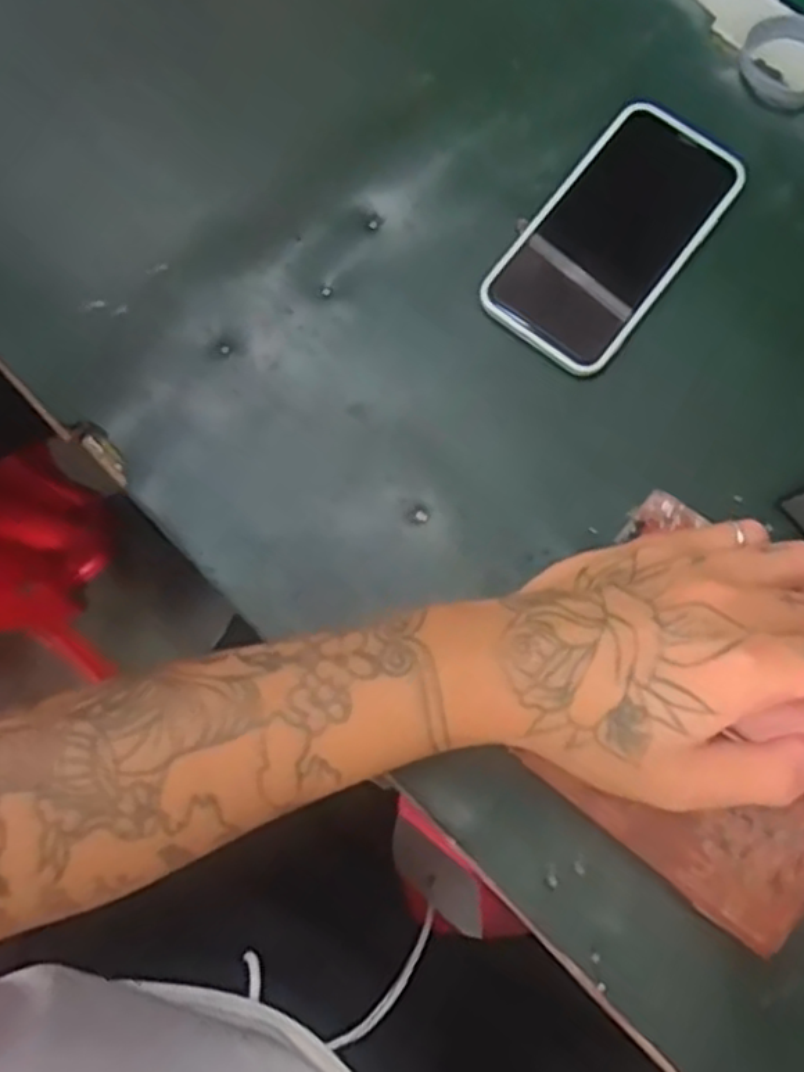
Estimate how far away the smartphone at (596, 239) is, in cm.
45.5
